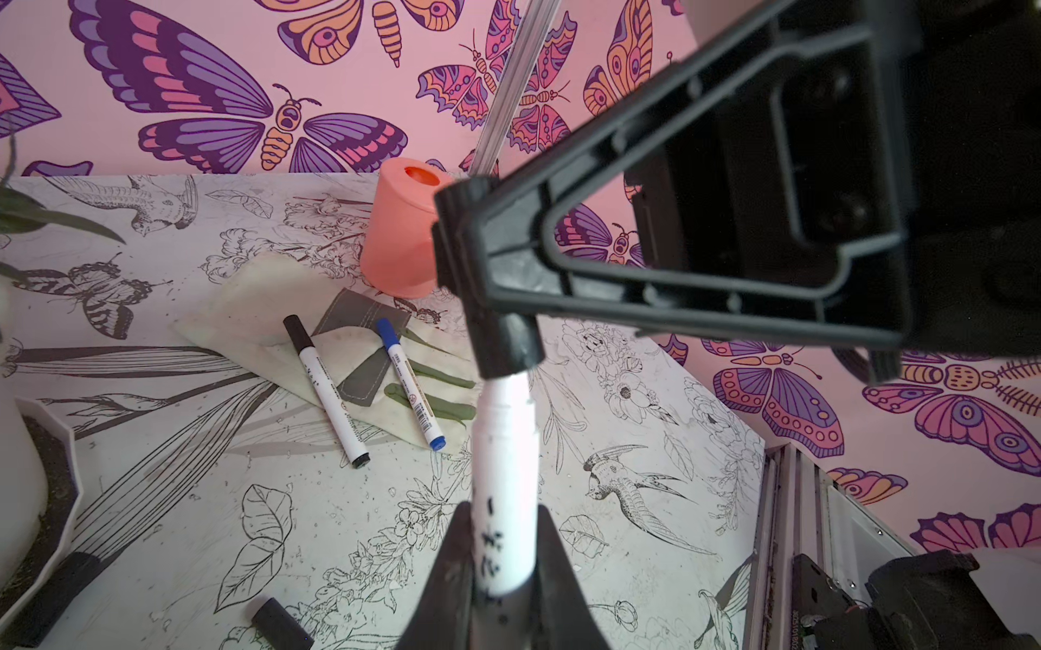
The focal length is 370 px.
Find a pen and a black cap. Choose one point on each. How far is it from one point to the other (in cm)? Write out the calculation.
Pen: at (331, 400), depth ≈ 29.3 cm
Black cap: at (301, 342), depth ≈ 31.1 cm
Difference across the image ≈ 5.4 cm
Depth difference = 31.1 - 29.3 = 1.8 cm
Total distance = √(difference across the image² + depth difference²) = √(5.4² + 1.8²) = 5.7 cm
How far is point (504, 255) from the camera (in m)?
0.062
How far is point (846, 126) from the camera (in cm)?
6.3
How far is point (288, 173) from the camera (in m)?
0.504
